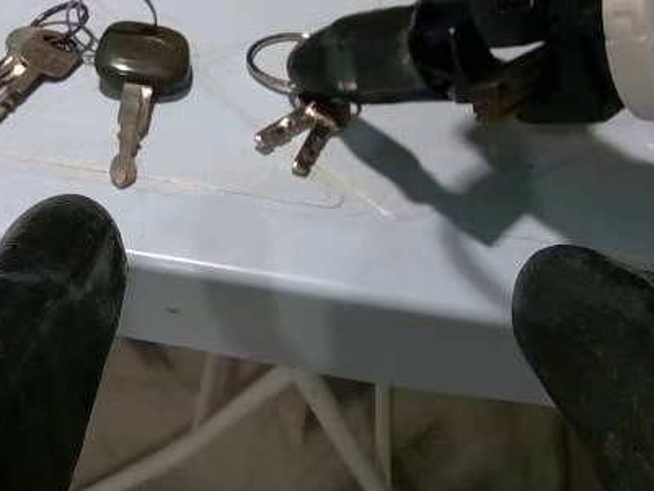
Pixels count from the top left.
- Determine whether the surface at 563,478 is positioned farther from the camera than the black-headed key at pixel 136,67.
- yes
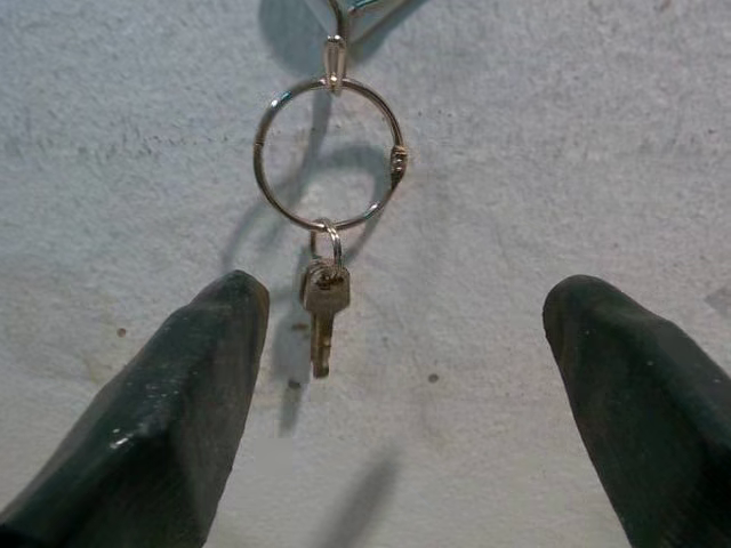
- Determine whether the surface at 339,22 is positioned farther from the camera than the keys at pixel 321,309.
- no
